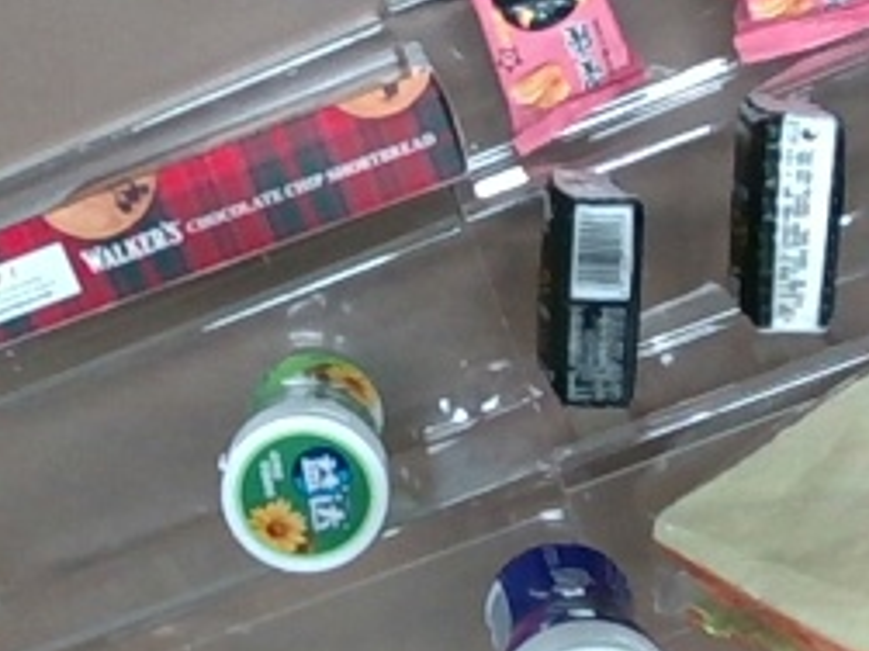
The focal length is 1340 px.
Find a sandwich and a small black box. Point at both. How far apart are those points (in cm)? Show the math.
Sandwich: pixel (863, 548), depth ≈ 37.8 cm
Small black box: pixel (593, 223), depth ≈ 44.2 cm
Gap across the image ≈ 11.5 cm
Depth gap = 44.2 - 37.8 = 6.4 cm
Straight-line distance = √(gap across the image² + depth gap²) = √(11.5² + 6.4²) = 13.2 cm
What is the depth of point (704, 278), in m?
0.577
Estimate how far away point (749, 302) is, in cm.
45.4
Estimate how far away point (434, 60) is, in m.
0.564
